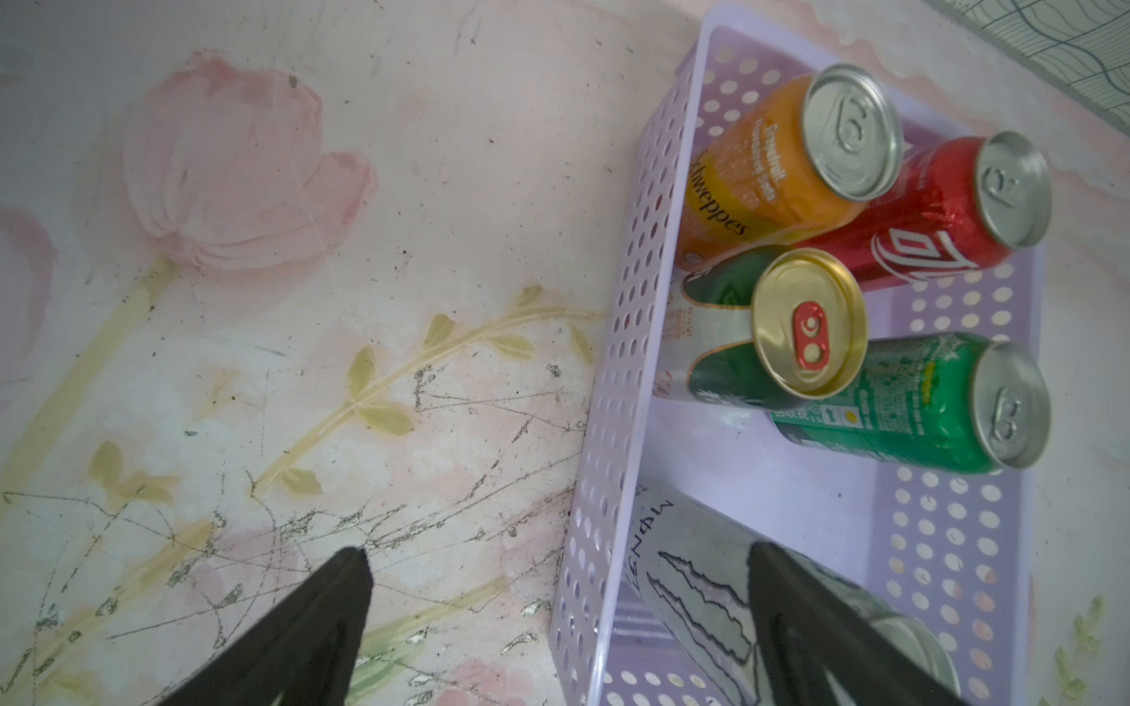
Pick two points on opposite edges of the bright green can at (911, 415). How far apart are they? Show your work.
Actual size ≈ 6.0 cm
Edge pixels: (904, 462), (923, 336)
Apparent size = √((923 - 904)² + (462 - 336)²) = 127 px
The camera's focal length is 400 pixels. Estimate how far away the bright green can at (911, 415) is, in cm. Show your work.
Distance = focal length · actual size / apparent size = 400 · 6.0 / 127 = 18.9 cm
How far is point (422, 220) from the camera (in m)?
0.229
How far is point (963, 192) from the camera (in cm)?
18.8
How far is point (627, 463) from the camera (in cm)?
16.4
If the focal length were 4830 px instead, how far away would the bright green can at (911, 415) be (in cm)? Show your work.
Distance = focal length · actual size / apparent size = 4830 · 6.0 / 127 = 228.2 cm
